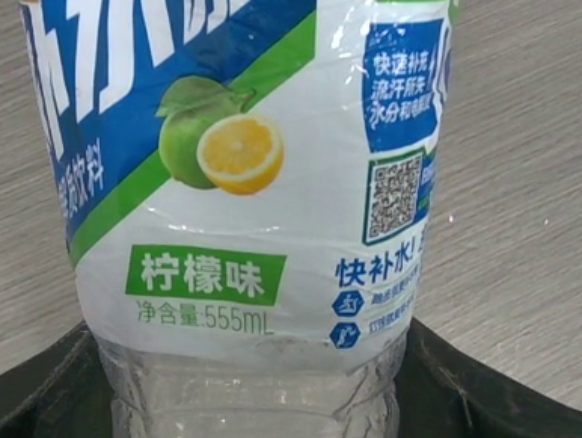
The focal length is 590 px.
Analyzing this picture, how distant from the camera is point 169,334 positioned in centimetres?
9.4

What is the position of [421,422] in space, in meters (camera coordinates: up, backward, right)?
(-0.034, -0.099, 0.022)

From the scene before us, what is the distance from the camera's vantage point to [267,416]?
0.332 ft

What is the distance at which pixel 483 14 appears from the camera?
313 millimetres

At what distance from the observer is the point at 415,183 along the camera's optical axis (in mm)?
90

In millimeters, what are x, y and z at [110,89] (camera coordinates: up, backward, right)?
(18, -81, -25)

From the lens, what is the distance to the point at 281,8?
75mm

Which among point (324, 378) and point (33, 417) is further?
point (324, 378)

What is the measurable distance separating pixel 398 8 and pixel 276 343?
5.2 cm

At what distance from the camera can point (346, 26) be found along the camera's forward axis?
0.077 m

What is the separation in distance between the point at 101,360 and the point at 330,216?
0.053 meters

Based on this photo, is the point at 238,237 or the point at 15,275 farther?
the point at 15,275

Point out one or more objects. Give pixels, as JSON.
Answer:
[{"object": "clear bottle", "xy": [240, 186]}]

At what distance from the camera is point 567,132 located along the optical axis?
30.8cm

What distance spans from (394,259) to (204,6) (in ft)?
0.151

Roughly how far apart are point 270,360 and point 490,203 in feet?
0.745

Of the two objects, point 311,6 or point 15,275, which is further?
point 15,275

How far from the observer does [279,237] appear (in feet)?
0.285
